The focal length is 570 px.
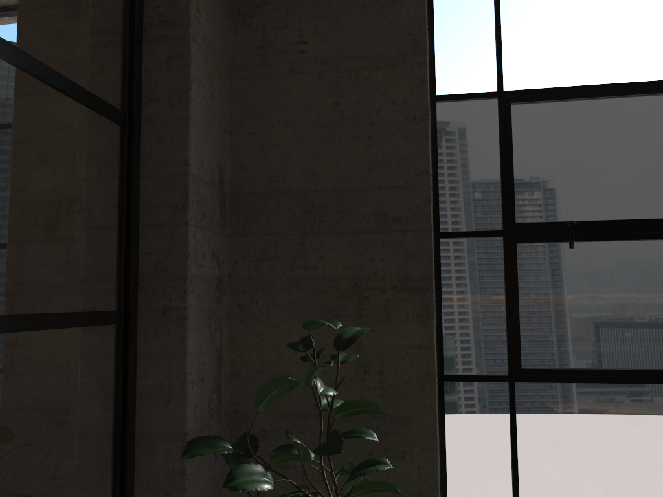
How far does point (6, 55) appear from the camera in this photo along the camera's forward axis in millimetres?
1586

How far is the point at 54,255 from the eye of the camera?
5.85ft

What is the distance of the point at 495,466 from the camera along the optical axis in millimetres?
2435

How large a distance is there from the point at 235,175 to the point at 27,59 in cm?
111

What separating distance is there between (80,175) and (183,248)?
18.2 inches

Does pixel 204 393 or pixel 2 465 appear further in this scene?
pixel 204 393

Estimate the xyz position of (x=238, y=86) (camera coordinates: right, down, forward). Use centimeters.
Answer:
(-44, -76, 270)

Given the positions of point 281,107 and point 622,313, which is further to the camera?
point 281,107

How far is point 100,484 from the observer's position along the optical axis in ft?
6.57

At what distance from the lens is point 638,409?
2.36 meters

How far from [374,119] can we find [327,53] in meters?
0.39

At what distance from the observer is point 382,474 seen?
244cm

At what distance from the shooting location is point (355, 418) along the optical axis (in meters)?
2.48

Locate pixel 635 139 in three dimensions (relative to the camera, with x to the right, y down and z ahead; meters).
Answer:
(1.30, -0.47, 2.46)

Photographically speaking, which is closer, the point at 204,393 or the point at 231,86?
the point at 204,393

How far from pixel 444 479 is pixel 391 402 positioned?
1.28 ft

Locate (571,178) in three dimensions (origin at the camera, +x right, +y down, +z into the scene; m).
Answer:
(1.04, -0.30, 2.49)

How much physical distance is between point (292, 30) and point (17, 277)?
168 centimetres

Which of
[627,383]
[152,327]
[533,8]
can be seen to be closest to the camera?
[152,327]

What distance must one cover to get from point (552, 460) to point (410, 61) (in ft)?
5.99

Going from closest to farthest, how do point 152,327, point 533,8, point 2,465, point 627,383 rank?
point 2,465 < point 152,327 < point 627,383 < point 533,8

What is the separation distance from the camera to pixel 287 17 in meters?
2.69

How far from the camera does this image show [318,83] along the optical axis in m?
2.64
